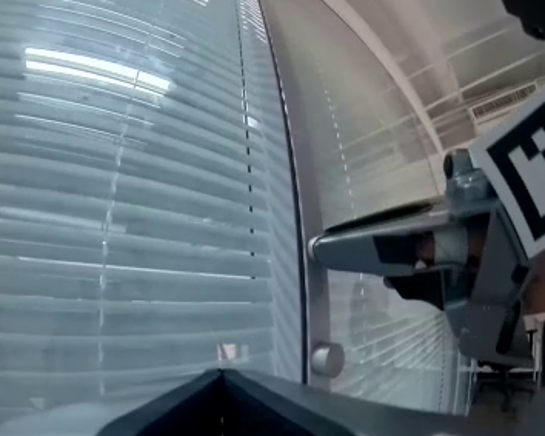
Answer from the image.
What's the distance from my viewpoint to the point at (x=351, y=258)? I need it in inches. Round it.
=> Its depth is about 5 in.
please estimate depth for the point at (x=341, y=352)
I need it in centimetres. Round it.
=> It's 18 cm away.
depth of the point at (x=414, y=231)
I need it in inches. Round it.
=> 5 in or so.
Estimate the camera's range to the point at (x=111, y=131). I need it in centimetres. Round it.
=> Estimated at 12 cm.
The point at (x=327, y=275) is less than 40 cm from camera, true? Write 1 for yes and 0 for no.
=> 1
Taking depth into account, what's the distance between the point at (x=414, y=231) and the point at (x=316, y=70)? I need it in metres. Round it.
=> approx 0.38 m
